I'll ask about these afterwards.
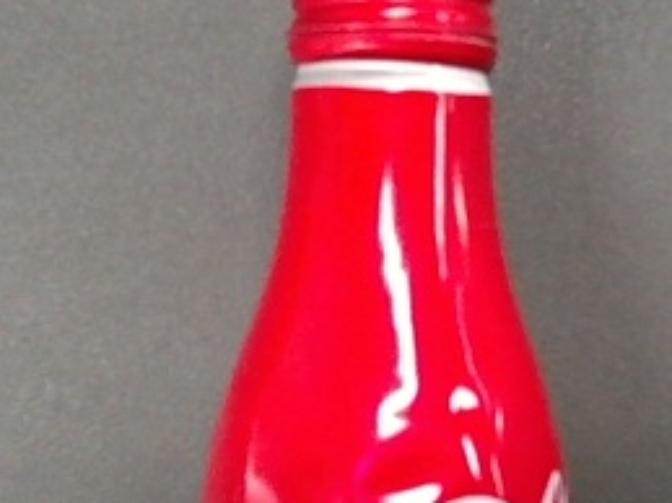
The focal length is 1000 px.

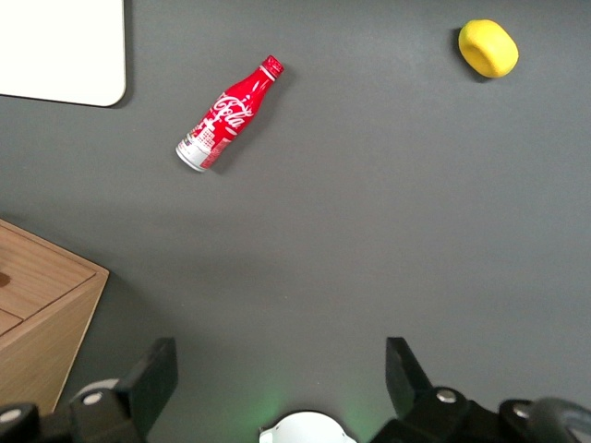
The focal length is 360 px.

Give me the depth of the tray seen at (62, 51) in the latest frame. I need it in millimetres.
About 505 millimetres.

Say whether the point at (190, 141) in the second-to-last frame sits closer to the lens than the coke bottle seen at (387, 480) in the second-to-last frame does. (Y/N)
N.

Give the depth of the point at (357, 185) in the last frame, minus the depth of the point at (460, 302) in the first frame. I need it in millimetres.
436 millimetres.

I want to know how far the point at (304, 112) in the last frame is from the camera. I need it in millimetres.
About 521 millimetres.

